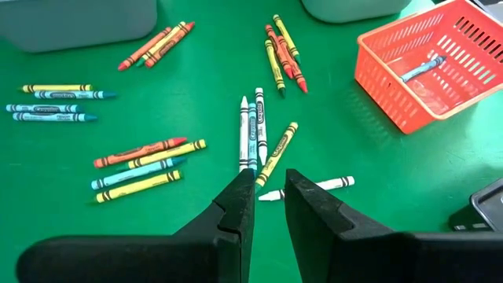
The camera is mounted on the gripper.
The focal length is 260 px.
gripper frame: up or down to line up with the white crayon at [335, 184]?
down
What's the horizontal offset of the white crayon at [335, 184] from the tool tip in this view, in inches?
right 2.8 inches
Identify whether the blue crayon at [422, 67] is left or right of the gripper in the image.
right
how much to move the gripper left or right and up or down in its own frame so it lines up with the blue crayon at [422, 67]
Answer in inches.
right 7.7 inches, up 1.2 inches
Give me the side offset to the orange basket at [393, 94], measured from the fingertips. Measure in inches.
right 5.2 inches
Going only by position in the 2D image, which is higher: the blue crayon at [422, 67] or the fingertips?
the blue crayon at [422, 67]
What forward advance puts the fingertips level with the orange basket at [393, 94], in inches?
6.2 inches
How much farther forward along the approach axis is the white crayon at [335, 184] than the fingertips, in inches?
4.6 inches
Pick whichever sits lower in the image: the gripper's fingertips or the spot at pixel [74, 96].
the gripper's fingertips
